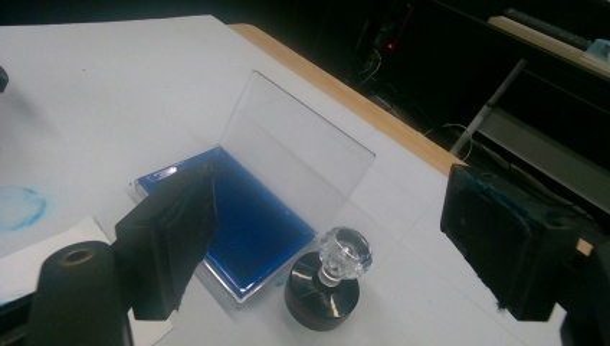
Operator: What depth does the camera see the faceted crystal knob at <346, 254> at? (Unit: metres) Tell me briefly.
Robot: The faceted crystal knob at <346, 254> has a depth from the camera of 0.190 metres.
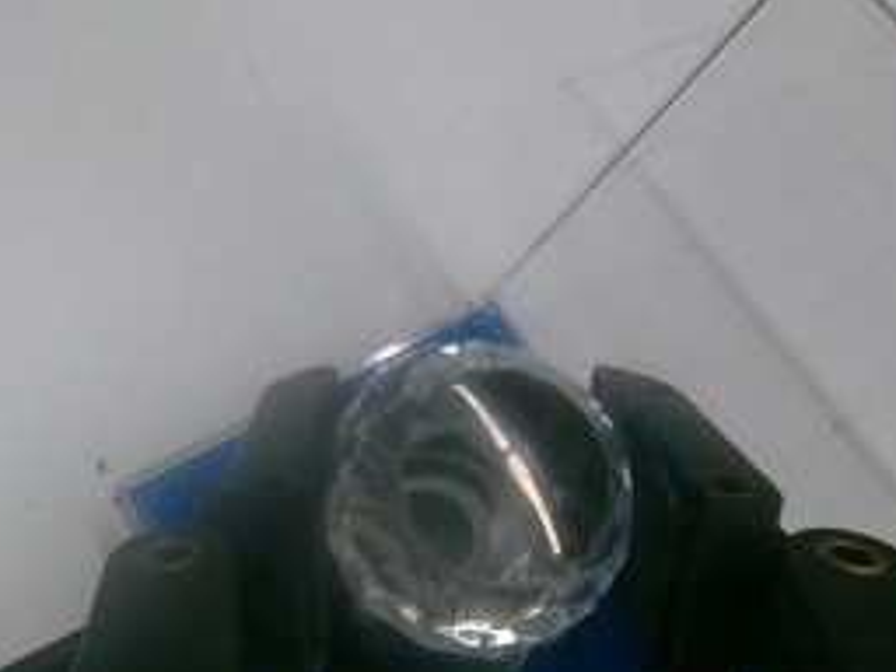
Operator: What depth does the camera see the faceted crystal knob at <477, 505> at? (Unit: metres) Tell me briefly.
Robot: The faceted crystal knob at <477, 505> has a depth from the camera of 0.089 metres.
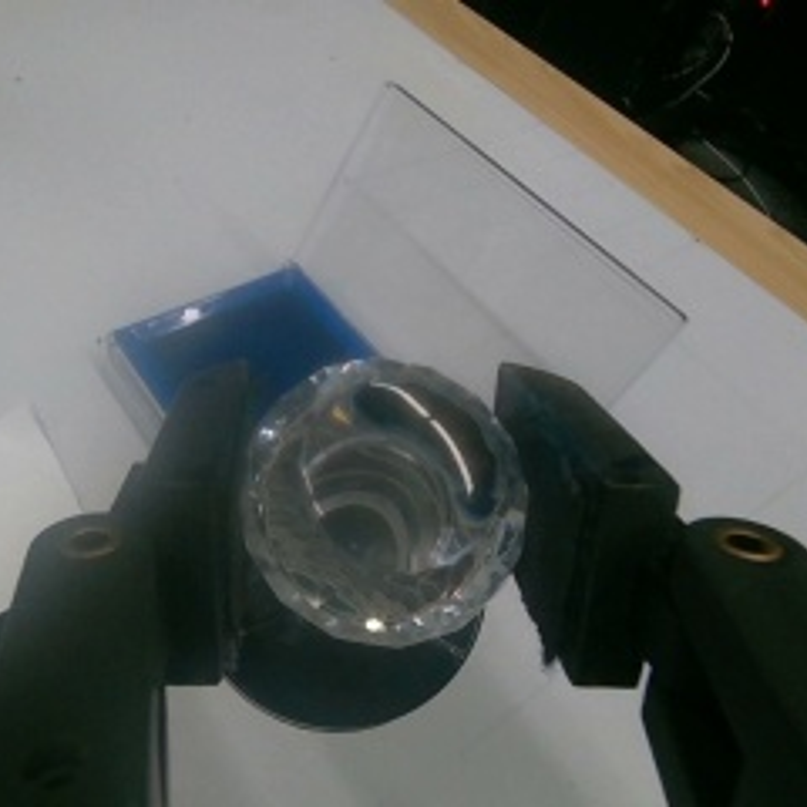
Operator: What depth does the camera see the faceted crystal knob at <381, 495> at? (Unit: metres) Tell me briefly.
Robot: The faceted crystal knob at <381, 495> has a depth from the camera of 0.090 metres.
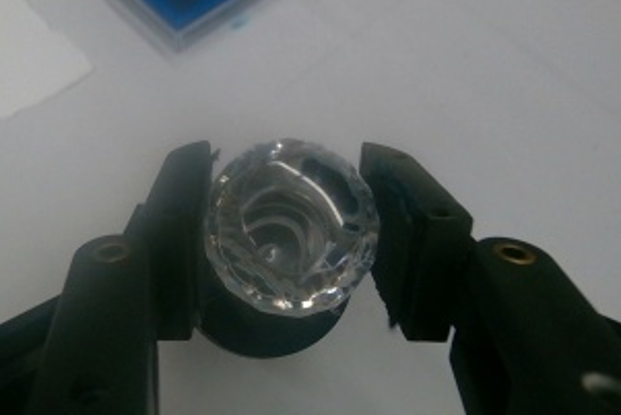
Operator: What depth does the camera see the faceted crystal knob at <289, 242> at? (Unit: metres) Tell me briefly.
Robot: The faceted crystal knob at <289, 242> has a depth from the camera of 0.089 metres.
